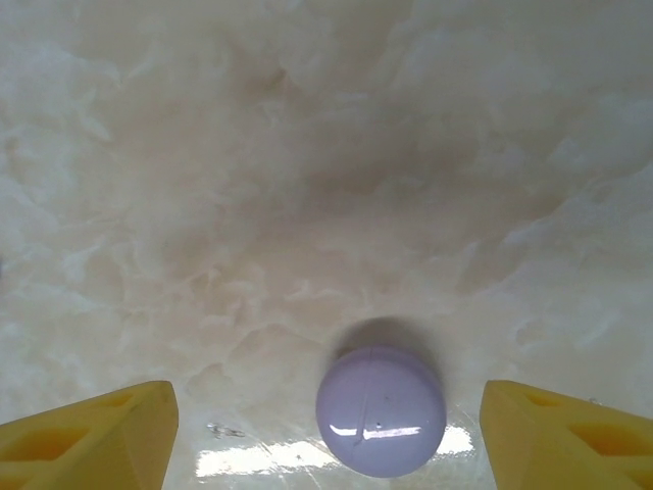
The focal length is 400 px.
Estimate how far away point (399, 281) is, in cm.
16.1
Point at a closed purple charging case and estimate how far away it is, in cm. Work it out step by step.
Position in the image: (380, 410)
Edges: (318, 421), (444, 402)
Span in the image = sqrt((444 - 318)**2 + (421 - 402)**2) = 127 px
Actual span ~ 4.7 cm
Distance from the camera = focal length * actual span / span in the image = 400 * 4.7 / 127 = 14.8 cm
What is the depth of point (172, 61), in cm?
17.4
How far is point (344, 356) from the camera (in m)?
0.157
